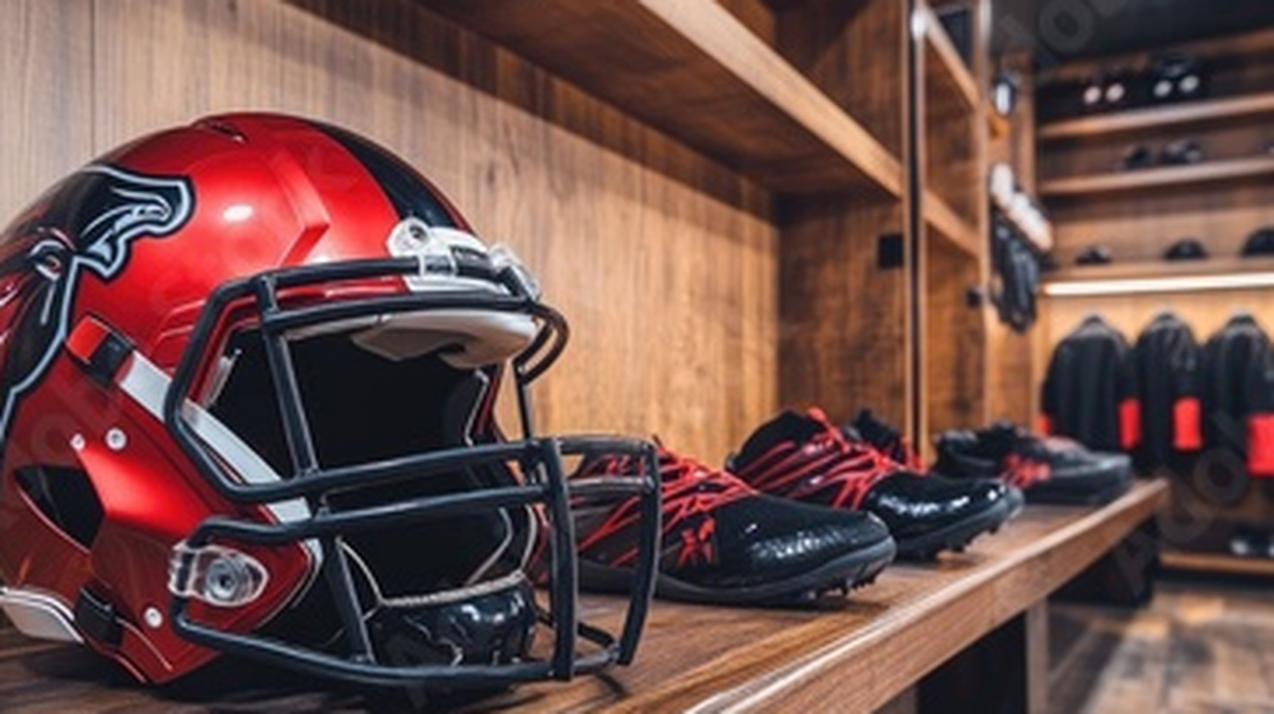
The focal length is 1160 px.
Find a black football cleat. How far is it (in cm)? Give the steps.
Position in the image: (726, 540)
Edges: (572, 516), (890, 561)
Apparent span = √((890 - 572)² + (561 - 516)²) = 321 px
Actual span ≈ 20.3 cm
Depth = focal length × actual span / apparent span = 1160 × 20.3 / 321 = 73.4 cm
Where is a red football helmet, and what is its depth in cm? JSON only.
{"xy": [274, 418], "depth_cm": 55.5}
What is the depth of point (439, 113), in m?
0.98
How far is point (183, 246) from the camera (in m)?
0.53
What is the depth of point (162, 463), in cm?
52.0
